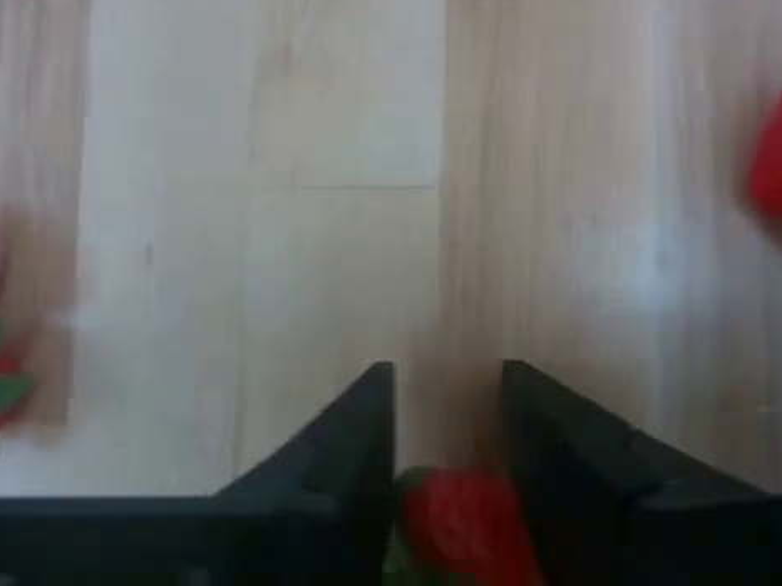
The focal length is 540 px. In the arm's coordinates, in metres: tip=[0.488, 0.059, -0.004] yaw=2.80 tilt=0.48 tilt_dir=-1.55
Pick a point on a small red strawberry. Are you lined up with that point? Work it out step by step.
Small red strawberry: at (461, 519)
Where the gripper would land: (449, 380)
Error right in the picture ≈ 0.005 m
Error up in the picture ≈ -0.020 m
Picture right, in the arm's axes = (cos(yaw), sin(yaw)) = (cos(2.80), sin(2.80)) = (-0.942, 0.335)
Picture up, in the arm's axes = (-sin(yaw), cos(yaw)) = (-0.335, -0.942)
Move = error right * picture right + error up * picture up = 0.005 * (-0.942, 0.335) + (-0.020) * (-0.335, -0.942) = (0.002, 0.021) m
Goal = tip + move = (0.488, 0.059) + (0.002, 0.021) = (0.490, 0.080) m
Distance to move = sqrt(0.002^2 + 0.021^2) = 0.021 m
Lined up (within 0.02 m)? 0.021 >= 0.02, so no
